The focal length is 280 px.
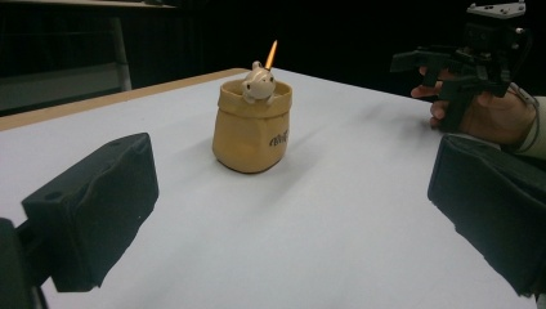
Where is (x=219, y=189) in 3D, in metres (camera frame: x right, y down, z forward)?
(-0.051, 0.033, 0.264)

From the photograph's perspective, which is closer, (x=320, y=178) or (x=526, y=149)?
(x=320, y=178)

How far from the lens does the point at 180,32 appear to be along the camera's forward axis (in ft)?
7.737

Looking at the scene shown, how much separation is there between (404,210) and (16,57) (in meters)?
1.859

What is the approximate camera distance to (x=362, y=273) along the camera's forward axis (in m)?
0.194

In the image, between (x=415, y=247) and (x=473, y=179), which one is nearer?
(x=473, y=179)

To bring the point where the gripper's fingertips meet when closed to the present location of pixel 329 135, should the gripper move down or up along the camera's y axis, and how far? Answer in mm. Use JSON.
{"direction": "up", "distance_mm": 28}

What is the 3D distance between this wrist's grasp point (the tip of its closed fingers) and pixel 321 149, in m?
0.244

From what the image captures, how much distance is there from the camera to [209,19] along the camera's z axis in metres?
1.495

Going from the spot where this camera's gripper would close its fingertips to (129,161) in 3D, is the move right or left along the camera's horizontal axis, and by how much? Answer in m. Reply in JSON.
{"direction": "left", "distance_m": 0.046}

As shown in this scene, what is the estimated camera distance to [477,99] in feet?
1.307

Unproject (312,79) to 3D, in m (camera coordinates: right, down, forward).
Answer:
(0.094, -0.181, 0.671)

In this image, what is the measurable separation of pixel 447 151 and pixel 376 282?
0.460ft

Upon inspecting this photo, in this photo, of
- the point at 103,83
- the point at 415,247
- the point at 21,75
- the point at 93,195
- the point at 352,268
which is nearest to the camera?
the point at 93,195

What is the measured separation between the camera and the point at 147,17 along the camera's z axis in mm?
1240

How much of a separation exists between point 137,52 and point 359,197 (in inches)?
91.77

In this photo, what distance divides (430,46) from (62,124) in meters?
0.514

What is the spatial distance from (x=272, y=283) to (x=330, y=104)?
0.384 meters

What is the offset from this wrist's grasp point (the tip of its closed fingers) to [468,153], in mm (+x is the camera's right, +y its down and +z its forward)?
(42, -2, -37)

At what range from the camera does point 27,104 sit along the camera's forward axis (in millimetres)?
1417

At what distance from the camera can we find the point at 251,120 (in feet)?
0.856

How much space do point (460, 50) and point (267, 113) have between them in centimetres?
31.4

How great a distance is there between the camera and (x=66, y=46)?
4.948 ft

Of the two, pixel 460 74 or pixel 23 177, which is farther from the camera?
pixel 460 74

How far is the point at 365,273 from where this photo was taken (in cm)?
19.4

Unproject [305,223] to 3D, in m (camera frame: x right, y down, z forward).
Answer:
(0.027, 0.057, 0.233)

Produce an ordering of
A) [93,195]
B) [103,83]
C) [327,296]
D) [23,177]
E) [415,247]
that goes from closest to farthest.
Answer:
[93,195], [327,296], [415,247], [23,177], [103,83]
